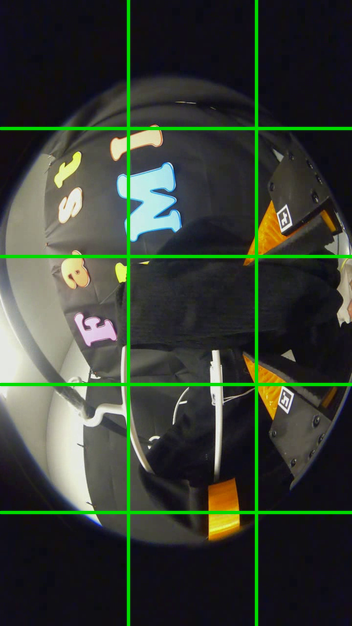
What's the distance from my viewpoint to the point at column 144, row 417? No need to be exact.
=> 33 inches
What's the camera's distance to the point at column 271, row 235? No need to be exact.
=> 3 inches
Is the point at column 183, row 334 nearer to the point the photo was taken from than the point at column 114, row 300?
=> yes
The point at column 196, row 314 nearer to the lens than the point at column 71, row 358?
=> yes
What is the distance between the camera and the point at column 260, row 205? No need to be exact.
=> 23 inches
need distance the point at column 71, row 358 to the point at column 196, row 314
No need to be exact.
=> 120 inches
